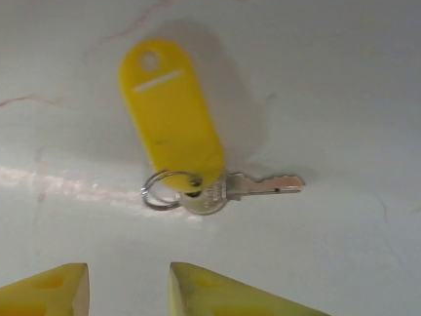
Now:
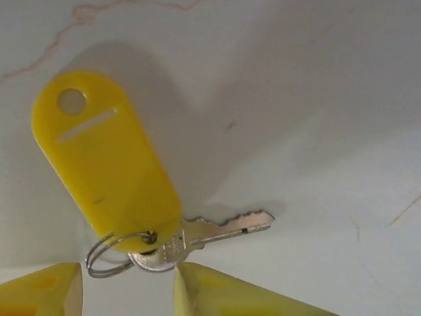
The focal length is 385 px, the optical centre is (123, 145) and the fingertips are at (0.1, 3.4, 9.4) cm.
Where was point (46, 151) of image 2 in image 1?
[125, 97]
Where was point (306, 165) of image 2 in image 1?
[336, 139]
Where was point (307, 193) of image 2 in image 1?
[336, 166]
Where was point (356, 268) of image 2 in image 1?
[382, 248]
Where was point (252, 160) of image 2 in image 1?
[289, 128]
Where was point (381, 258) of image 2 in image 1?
[408, 243]
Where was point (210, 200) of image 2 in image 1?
[252, 159]
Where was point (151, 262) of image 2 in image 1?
[195, 204]
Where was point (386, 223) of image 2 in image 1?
[413, 208]
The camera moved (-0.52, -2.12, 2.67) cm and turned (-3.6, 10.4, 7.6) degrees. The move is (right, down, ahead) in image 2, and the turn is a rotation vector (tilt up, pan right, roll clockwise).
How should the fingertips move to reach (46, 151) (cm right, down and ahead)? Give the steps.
In image 1: (125, 97)
Lens distortion: small
Without the rotation = (125, 97) rotated by (3.6, -10.4, -7.6) degrees = (46, 76)
Disparity in y = 76 − 151 = -75 px
Pixels from centre = 76 − 145 = -69 px
Depth = (focal length × move down − pixels from centre × move ahead) ÷ disparity = (385 × (-2.12) − (-69) × 2.67) ÷ (-75) = (-816.2 − (-184.23)) ÷ (-75) = -631.97 ÷ (-75) = 8.4 cm
Right of the camera = (x − centre x) × depth ÷ focal length = (46 − 123) × 8.4 ÷ 385 = -1.7 cm
Down from the camera = (y − centre y) × depth ÷ focal length = (151 − 145) × 8.4 ÷ 385 = 0.1 cm
Offset = (right, down, depth) − fingertips = (-1.7, 0.1, 8.4) − (0.1, 3.4, 9.4) = (-1.8, -3.3, -1.0) cm
Is that point where the fingertips would close? no
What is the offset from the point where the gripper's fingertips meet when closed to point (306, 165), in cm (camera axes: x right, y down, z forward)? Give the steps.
In image 1: (336, 139)
Lens distortion: small
Without the rotation = (336, 139) rotated by (3.6, -10.4, -7.6) degrees = (249, 94)
Disparity in y = 94 − 165 = -71 px
Pixels from centre = 94 − 145 = -51 px
Depth = (focal length × move down − pixels from centre × move ahead) ÷ disparity = (385 × (-2.12) − (-51) × 2.67) ÷ (-71) = (-816.2 − (-136.17)) ÷ (-71) = -680.03 ÷ (-71) = 9.6 cm
Right of the camera = (x − centre x) × depth ÷ focal length = (306 − 123) × 9.6 ÷ 385 = 4.6 cm
Down from the camera = (y − centre y) × depth ÷ focal length = (165 − 145) × 9.6 ÷ 385 = 0.5 cm
Offset = (right, down, depth) − fingertips = (4.6, 0.5, 9.6) − (0.1, 3.4, 9.4) = (4.5, -2.9, 0.2) cm
Is that point where the fingertips would close? no
